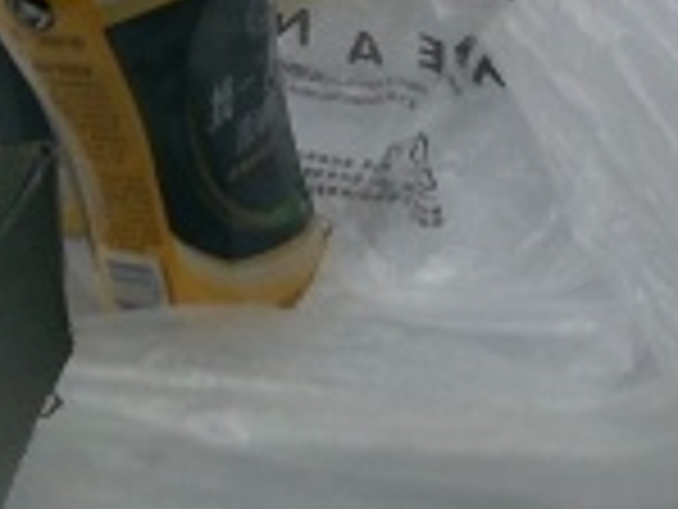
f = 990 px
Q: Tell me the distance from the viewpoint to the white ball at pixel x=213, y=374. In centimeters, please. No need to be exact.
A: not in the image
Q: In the actual world, the surface at x=561, y=188 is how far from the surface at x=252, y=302 in centimeters? No need to be exact.
A: 9 centimeters
Q: What's the z-distance of the bag at pixel x=621, y=120 from the camera in centimeters? No need to be exact.
A: 26 centimeters
